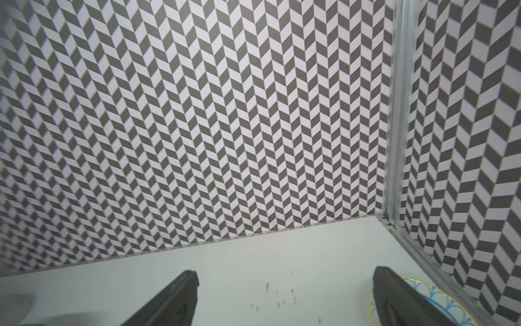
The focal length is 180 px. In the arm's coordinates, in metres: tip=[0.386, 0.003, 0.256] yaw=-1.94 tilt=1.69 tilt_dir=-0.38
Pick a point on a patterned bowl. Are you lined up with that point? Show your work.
Patterned bowl: pixel (438, 298)
Going straight down, the gripper lands: below the picture
Gap right in the picture ≈ 0.198 m
Gap up in the picture ≈ 0.112 m
Picture right, in the arm's axes = (cos(yaw), sin(yaw)) = (cos(-1.94), sin(-1.94)) = (-0.361, -0.933)
Picture up, in the arm's axes = (-sin(yaw), cos(yaw)) = (0.933, -0.361)
Move = gap right · picture right + gap up · picture up = 0.198 · (-0.361, -0.933) + 0.112 · (0.933, -0.361) = (0.033, -0.225) m
Goal = tip + move = (0.386, 0.003) + (0.033, -0.225) = (0.419, -0.222) m
Distance to move = √(0.033² + (-0.225)²) = 0.227 m
Lined up (within 0.02 m)? 0.227 ≥ 0.02, so no
